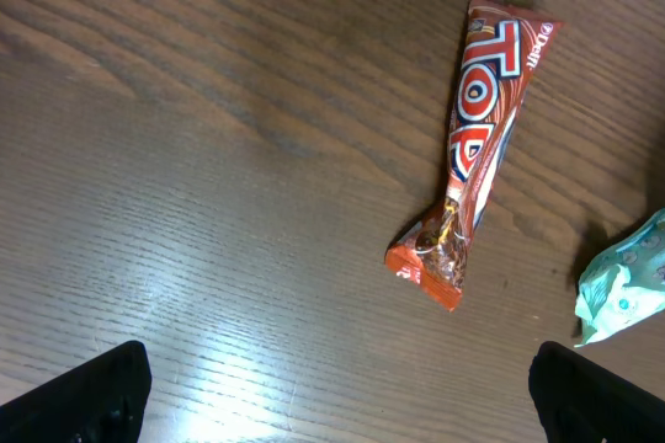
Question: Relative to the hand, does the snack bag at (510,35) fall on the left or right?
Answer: right

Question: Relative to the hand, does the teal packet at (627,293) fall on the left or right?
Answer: right

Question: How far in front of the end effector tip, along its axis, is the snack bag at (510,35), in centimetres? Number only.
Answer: 17

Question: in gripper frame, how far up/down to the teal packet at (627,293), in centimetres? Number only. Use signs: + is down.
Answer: 8

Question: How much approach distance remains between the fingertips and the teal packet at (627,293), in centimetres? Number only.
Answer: 14

